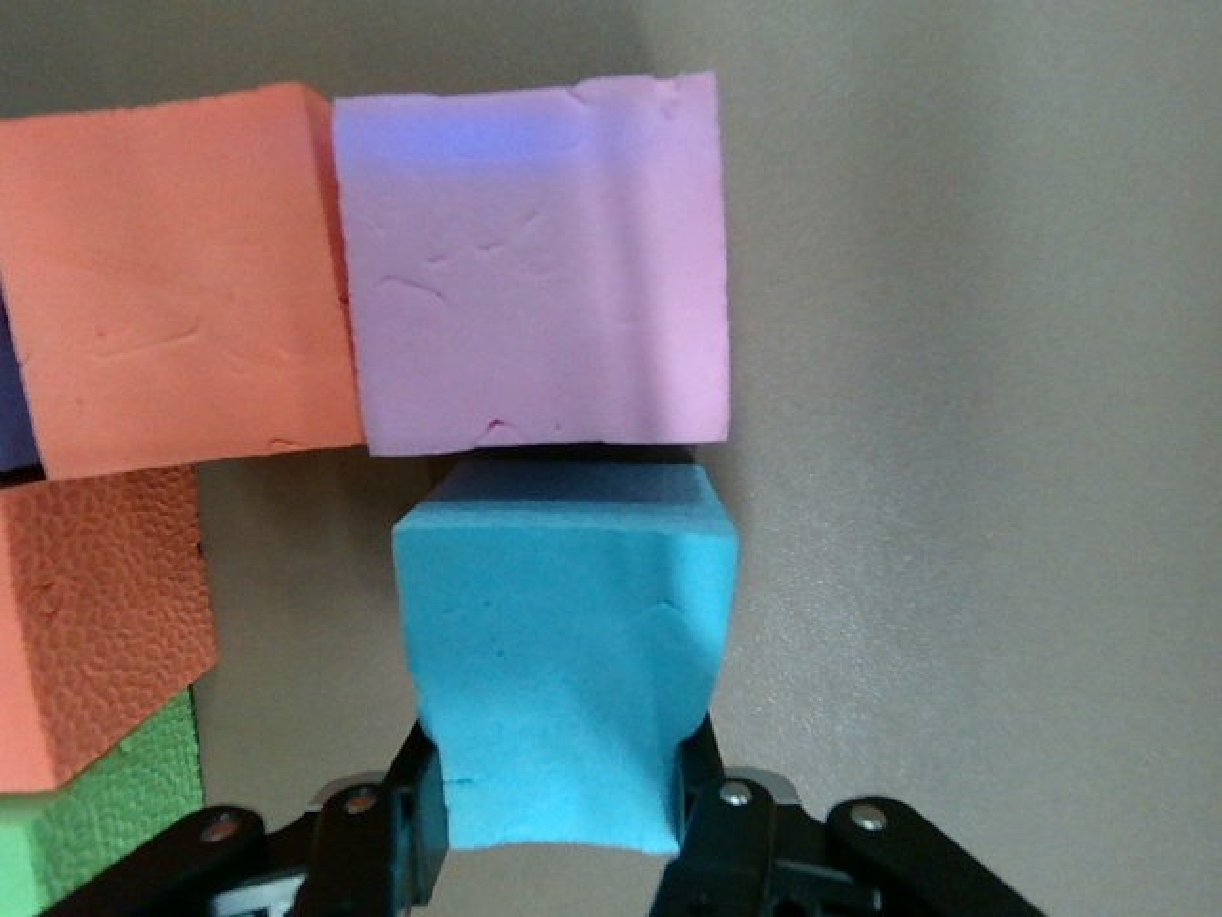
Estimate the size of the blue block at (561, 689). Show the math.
Real span ≈ 7.2 cm
Edge pixels: (559, 841), (566, 463)
Apparent span = √((566 - 559)² + (841 - 463)²) = 378 px
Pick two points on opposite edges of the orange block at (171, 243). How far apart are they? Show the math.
Real span ≈ 6.0 cm
Edge pixels: (155, 105), (197, 462)
Apparent span = √((197 - 155)² + (462 - 105)²) = 359 px
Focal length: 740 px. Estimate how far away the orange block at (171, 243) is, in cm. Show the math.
Distance from the camera = focal length × real span / apparent span = 740 × 6.0 / 359 = 12.4 cm
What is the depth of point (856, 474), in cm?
18.5
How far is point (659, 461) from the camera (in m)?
0.182
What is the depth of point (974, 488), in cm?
18.5
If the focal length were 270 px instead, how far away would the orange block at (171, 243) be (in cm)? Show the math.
Distance from the camera = focal length × real span / apparent span = 270 × 6.0 / 359 = 4.5 cm
